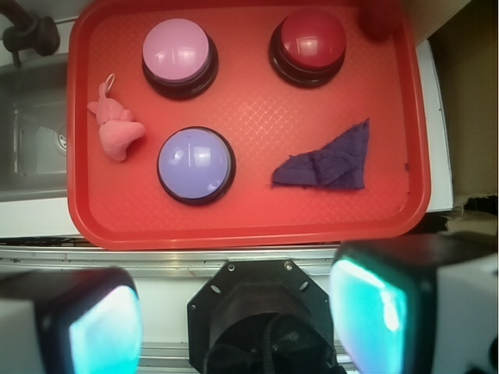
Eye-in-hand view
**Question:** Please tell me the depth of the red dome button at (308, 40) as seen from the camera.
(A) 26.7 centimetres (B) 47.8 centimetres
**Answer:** A

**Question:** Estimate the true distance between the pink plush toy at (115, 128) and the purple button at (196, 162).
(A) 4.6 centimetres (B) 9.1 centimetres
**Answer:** B

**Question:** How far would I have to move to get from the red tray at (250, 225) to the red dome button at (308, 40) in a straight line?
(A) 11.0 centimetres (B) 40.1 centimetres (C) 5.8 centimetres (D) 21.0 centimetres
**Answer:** D

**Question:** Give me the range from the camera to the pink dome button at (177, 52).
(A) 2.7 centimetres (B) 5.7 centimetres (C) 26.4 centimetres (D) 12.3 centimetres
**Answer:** C

